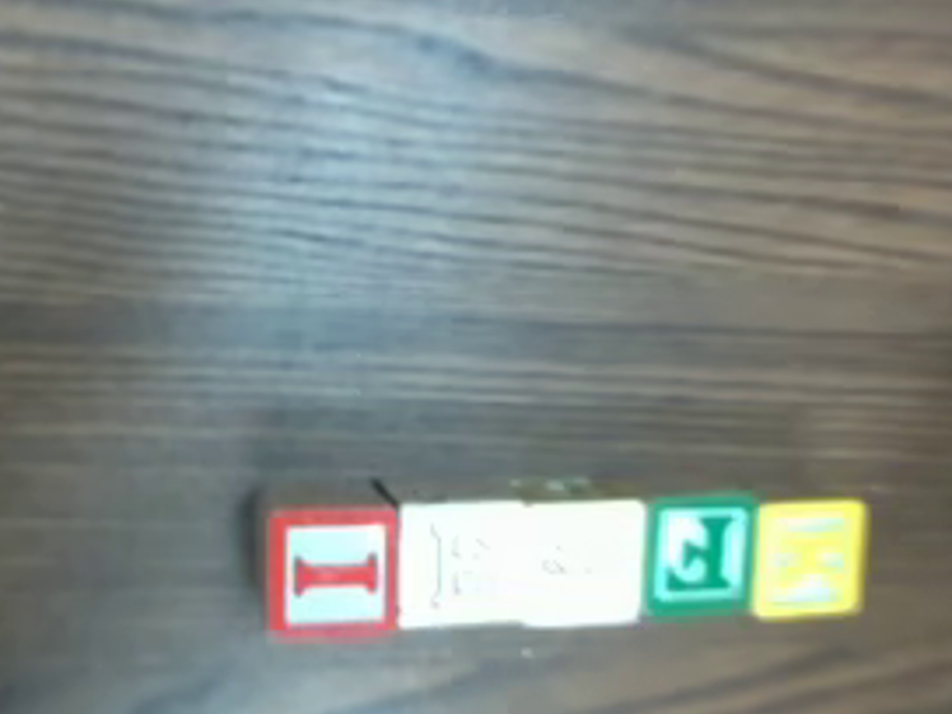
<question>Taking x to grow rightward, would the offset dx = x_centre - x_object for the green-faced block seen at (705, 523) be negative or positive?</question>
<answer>negative</answer>
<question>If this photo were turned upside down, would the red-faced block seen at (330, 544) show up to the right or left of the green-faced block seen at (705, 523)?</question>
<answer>right</answer>
